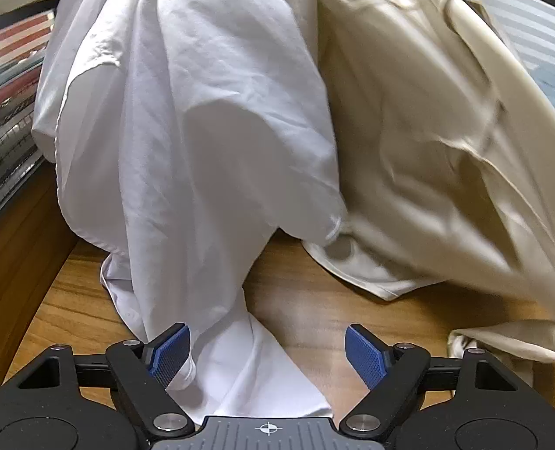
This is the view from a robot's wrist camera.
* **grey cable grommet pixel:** Can't see any grey cable grommet.
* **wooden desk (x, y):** (302, 294)
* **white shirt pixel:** (184, 128)
